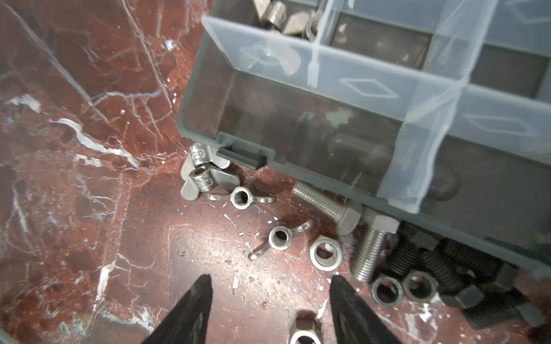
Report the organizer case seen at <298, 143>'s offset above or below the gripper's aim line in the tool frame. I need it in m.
up 0.035 m
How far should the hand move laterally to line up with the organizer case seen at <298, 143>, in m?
right 0.027 m
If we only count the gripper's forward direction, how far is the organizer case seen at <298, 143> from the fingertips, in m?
~0.095 m
